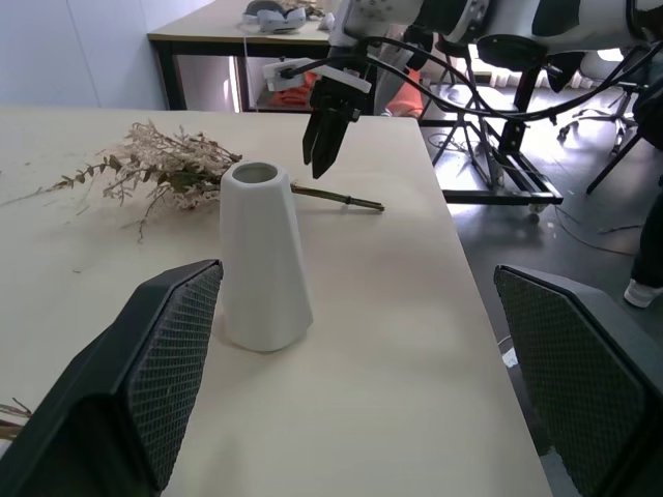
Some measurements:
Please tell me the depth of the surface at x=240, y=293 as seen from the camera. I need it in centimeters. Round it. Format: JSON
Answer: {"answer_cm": 30}
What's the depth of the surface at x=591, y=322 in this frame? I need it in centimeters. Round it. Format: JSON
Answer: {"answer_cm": 7}
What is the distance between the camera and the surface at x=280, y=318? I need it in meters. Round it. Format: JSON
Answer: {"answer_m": 0.31}
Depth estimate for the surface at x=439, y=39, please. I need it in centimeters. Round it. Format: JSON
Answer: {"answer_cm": 43}
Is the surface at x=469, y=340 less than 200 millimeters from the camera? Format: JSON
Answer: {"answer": false}
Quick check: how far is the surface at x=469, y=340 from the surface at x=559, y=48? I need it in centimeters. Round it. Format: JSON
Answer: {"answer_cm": 28}
